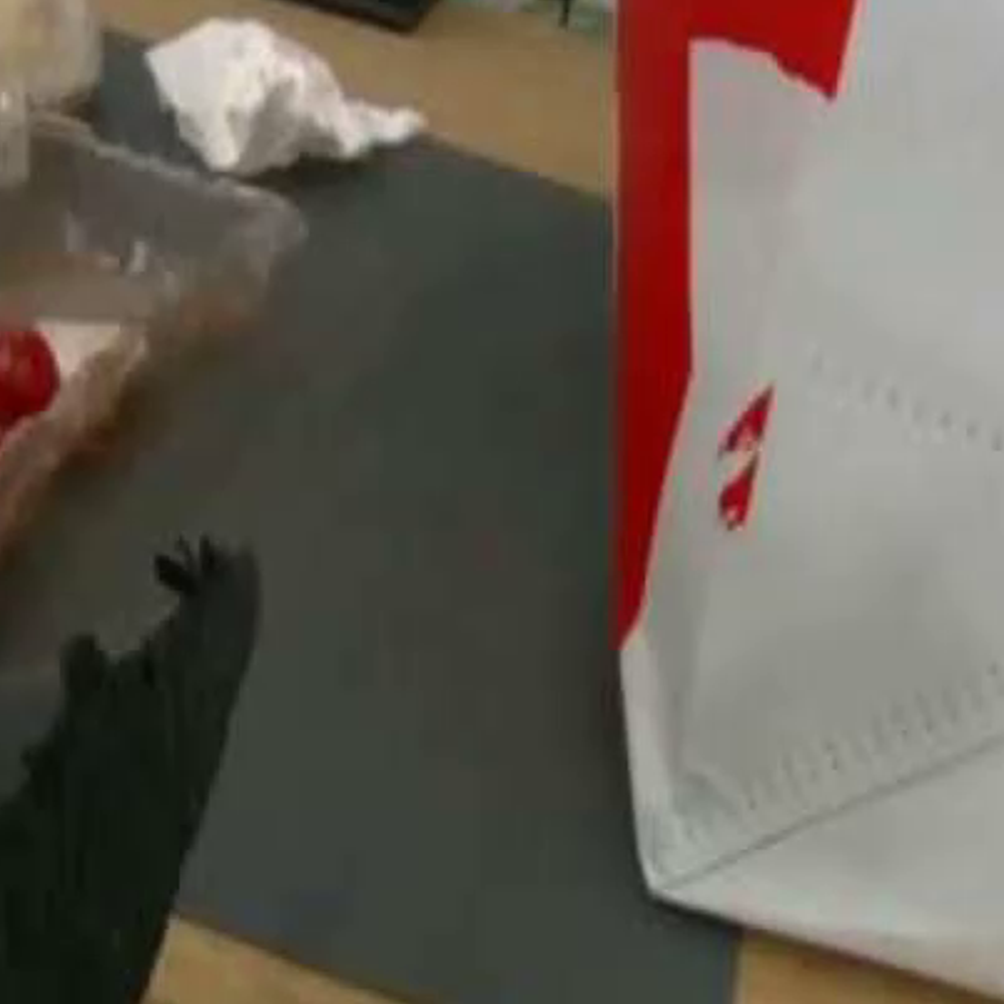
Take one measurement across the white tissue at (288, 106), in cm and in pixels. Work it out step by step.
Actual span ≈ 5.2 cm
Edge pixels: (277, 33), (296, 159)
Span in pixels = √((296 - 277)² + (159 - 33)²) = 127 px
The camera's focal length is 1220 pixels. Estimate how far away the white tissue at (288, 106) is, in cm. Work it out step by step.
Distance from the camera = focal length · actual span / span in pixels = 1220 · 5.2 / 127 = 50.0 cm
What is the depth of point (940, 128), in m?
0.20
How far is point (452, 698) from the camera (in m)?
0.30
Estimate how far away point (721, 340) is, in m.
0.23
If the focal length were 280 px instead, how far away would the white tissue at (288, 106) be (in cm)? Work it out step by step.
Distance from the camera = focal length · actual span / span in pixels = 280 · 5.2 / 127 = 11.5 cm
